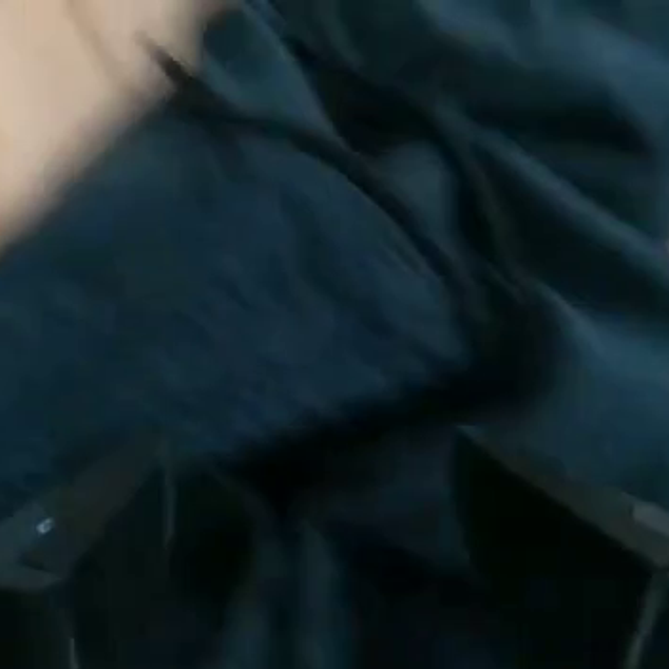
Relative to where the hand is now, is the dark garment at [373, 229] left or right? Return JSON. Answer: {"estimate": "right"}
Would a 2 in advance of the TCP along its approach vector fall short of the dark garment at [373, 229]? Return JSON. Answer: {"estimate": true}
